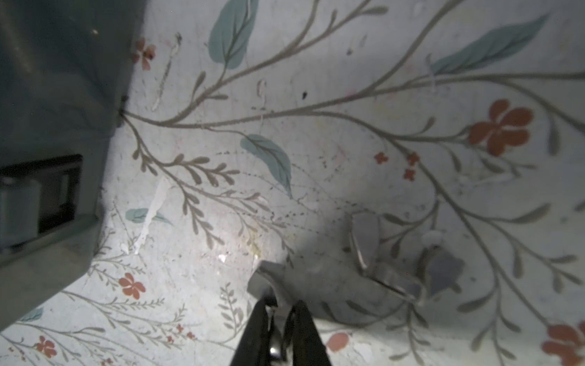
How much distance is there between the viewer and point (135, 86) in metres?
0.09

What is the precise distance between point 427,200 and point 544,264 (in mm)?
41

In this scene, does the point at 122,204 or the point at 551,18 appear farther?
the point at 122,204

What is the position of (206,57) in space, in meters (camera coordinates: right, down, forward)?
(-0.031, -0.043, 0.084)

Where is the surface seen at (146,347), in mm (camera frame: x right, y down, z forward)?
(-78, 83, 124)

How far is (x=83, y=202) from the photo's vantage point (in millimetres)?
95

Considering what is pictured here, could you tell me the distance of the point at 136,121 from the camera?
9.4cm

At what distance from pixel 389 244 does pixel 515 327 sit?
5.1 cm

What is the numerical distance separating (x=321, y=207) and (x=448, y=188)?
1.68 inches

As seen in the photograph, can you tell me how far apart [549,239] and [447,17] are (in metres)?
0.07

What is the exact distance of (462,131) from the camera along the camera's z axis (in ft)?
0.25

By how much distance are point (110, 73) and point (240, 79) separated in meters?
0.05

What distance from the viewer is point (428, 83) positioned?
0.07 metres

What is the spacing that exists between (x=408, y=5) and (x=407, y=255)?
0.08 m

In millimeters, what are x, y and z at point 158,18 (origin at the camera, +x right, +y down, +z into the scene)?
(-49, -57, 83)

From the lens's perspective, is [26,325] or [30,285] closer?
[30,285]

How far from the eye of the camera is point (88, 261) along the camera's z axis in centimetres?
10.8

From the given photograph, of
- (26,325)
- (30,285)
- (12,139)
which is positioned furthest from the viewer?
(26,325)

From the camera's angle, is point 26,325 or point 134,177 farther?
point 26,325

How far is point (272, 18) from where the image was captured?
78mm

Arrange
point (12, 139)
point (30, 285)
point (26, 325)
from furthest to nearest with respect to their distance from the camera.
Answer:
point (26, 325)
point (30, 285)
point (12, 139)

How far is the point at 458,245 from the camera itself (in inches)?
3.33

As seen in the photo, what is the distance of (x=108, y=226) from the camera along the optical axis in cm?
11.0
